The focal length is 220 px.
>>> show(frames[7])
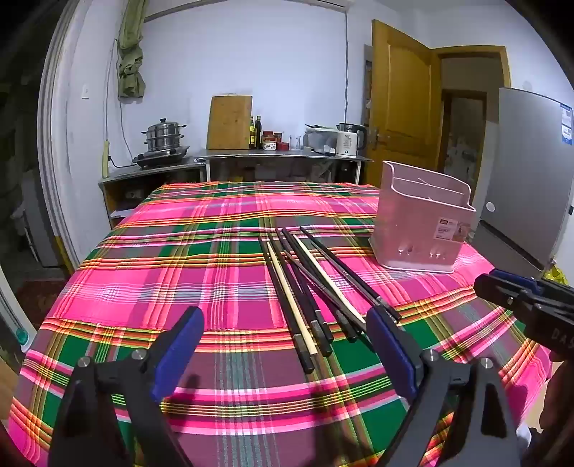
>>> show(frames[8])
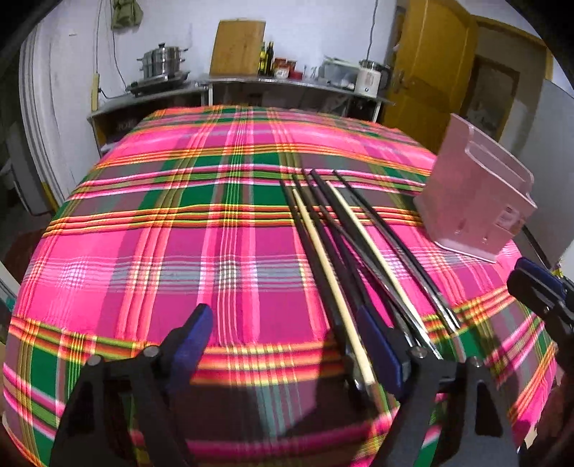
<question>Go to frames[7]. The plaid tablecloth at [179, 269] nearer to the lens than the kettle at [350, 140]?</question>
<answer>Yes.</answer>
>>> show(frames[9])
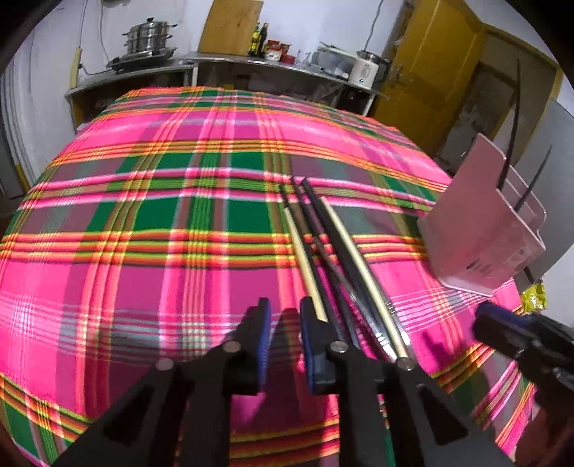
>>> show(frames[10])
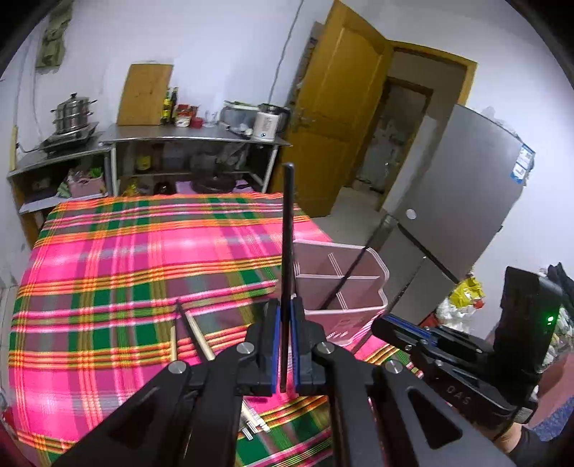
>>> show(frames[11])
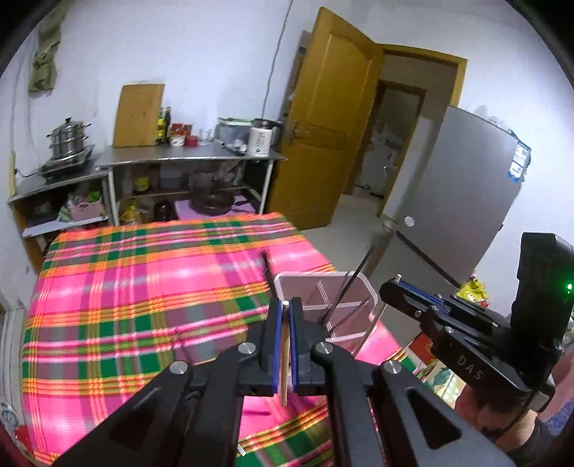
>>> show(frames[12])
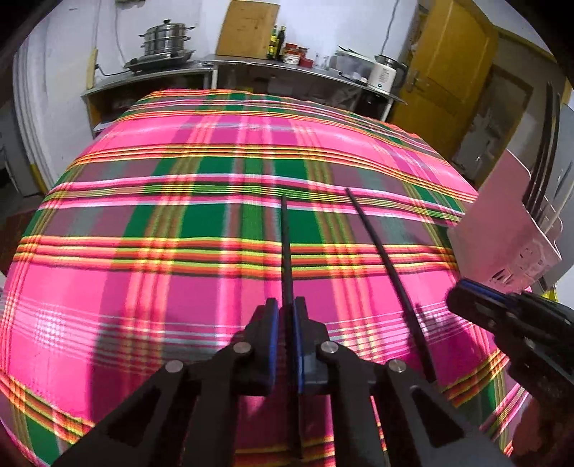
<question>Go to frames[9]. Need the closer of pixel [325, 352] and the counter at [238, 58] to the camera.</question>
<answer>Pixel [325, 352].</answer>
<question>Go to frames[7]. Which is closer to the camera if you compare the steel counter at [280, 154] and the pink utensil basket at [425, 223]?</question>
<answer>The pink utensil basket.</answer>
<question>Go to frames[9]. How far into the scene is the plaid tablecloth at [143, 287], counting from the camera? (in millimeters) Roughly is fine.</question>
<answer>Approximately 119 millimetres.</answer>
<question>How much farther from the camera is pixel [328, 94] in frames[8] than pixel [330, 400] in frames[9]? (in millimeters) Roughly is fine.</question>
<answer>1162 millimetres.</answer>
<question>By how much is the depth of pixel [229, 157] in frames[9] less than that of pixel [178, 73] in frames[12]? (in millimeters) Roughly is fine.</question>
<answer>472 millimetres.</answer>
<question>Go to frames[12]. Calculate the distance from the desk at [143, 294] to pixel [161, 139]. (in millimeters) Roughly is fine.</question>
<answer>Approximately 208 millimetres.</answer>
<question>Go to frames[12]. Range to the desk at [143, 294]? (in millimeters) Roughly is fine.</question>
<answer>Approximately 118 millimetres.</answer>
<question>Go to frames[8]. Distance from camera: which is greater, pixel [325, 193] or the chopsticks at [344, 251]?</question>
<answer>Pixel [325, 193].</answer>
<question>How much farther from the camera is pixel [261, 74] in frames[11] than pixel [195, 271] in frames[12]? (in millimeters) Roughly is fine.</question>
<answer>1176 millimetres.</answer>
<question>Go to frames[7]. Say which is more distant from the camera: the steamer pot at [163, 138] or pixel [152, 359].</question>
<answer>The steamer pot at [163, 138].</answer>
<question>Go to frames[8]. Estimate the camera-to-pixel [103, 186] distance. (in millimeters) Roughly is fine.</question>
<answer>Approximately 215 millimetres.</answer>
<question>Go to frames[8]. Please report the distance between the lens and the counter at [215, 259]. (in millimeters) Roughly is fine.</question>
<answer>Approximately 167 millimetres.</answer>
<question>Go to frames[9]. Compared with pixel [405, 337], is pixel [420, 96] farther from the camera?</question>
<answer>Yes.</answer>
